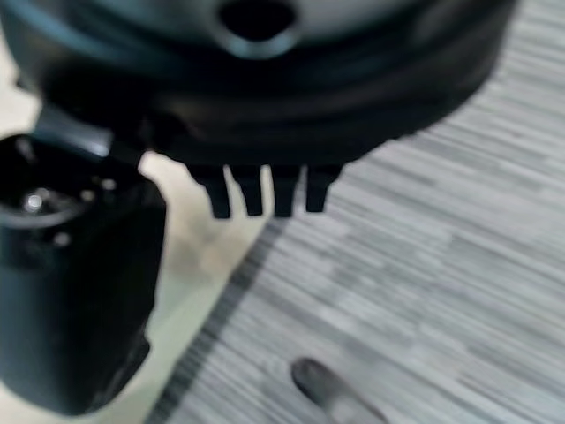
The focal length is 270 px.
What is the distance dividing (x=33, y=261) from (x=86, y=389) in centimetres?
6.5

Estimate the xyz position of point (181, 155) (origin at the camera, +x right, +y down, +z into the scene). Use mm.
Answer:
(-27, -17, 70)

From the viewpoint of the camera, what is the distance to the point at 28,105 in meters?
0.348

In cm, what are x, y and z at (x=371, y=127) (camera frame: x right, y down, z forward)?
(2.2, -2.3, 6.6)

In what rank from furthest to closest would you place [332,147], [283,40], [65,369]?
1. [65,369]
2. [332,147]
3. [283,40]

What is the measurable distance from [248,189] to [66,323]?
0.235 ft

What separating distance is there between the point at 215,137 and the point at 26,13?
0.038 meters

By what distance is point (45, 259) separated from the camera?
0.061m

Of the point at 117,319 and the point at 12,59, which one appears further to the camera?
the point at 117,319

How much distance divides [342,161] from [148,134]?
0.170 feet

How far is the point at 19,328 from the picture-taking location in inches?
3.01

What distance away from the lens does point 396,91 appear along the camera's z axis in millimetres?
58

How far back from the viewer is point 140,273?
0.092 metres

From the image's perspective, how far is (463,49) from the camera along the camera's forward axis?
0.051m

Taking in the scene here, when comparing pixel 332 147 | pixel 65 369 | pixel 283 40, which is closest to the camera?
pixel 283 40

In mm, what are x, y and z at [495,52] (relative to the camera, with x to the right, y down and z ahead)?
(44, -35, 54)

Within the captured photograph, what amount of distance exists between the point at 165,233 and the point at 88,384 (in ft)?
0.214

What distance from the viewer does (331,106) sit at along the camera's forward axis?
0.060 meters

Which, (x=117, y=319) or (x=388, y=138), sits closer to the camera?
(x=388, y=138)

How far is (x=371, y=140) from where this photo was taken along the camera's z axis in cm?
6.9

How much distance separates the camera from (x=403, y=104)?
0.200 feet

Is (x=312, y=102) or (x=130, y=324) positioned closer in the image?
(x=312, y=102)
